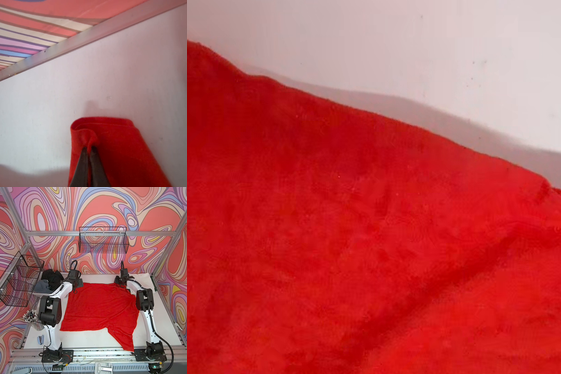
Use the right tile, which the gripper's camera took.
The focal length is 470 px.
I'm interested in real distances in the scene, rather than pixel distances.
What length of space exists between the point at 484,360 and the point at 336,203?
96 millimetres

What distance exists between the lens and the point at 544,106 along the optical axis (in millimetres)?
263

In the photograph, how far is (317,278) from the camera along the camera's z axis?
0.214 m

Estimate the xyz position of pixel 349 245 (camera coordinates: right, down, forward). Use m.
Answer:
(-0.013, 0.025, 0.221)

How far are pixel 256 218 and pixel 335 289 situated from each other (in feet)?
0.156

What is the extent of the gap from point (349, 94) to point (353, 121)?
0.016 metres

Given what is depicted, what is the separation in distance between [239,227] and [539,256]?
14.7 cm

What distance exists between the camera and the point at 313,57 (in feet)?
0.769

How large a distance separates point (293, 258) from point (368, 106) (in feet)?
0.264

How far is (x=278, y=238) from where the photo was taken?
0.213m

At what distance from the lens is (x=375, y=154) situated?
0.756 ft

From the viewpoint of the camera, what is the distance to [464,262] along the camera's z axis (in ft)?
0.765

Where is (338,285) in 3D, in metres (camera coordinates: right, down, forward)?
(-0.018, 0.042, 0.216)

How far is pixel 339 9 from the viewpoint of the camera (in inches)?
9.56

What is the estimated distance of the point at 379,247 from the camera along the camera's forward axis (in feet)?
0.736

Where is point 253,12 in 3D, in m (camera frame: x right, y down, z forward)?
(-0.063, -0.085, 0.230)

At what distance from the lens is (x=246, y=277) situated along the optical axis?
0.206m

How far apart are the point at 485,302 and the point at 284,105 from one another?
0.130 metres
